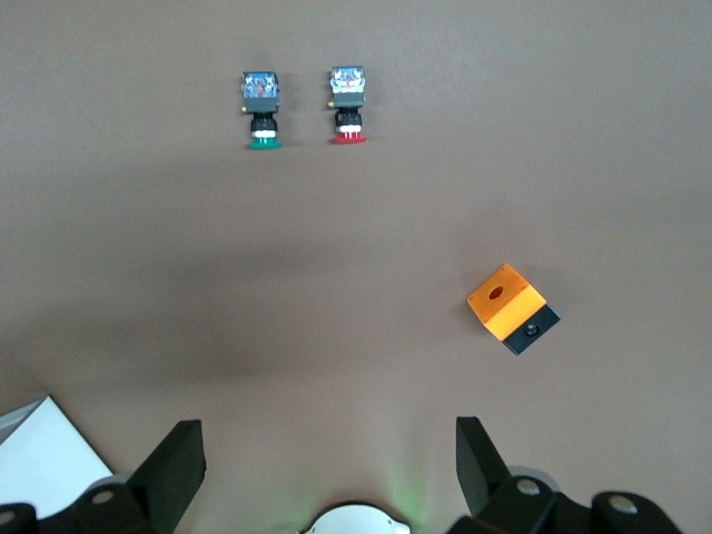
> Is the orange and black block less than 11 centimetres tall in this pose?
Yes
